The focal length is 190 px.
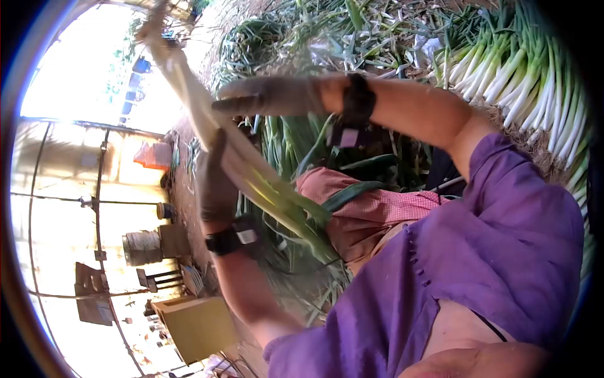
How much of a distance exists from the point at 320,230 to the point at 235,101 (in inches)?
15.59

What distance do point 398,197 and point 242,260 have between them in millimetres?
432

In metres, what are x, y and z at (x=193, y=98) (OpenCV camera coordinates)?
(-0.146, -0.119, 0.200)

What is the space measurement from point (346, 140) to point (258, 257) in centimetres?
21.5

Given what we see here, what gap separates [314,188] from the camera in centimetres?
52.4

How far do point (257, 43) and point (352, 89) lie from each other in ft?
7.22

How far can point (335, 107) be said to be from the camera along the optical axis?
8.46 inches

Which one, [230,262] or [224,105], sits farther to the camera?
[230,262]

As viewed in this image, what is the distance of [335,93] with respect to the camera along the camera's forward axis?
20.4 centimetres

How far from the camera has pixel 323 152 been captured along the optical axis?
69.9cm

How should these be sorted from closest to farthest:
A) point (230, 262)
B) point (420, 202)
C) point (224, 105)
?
1. point (224, 105)
2. point (230, 262)
3. point (420, 202)

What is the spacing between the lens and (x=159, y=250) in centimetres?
204.6

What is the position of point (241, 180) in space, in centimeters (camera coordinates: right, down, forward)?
(-10.6, -1.6, 30.5)

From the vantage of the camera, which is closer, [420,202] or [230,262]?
[230,262]

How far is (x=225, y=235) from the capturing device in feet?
0.87

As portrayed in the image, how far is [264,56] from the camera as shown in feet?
5.45

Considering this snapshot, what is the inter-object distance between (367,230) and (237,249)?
34.2 centimetres

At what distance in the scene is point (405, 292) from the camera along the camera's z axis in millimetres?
196

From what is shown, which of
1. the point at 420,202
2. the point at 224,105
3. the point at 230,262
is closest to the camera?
the point at 224,105

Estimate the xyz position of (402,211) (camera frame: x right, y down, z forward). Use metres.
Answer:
(0.251, 0.053, 0.459)

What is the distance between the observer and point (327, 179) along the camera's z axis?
1.724ft

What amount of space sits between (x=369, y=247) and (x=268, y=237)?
0.36 metres
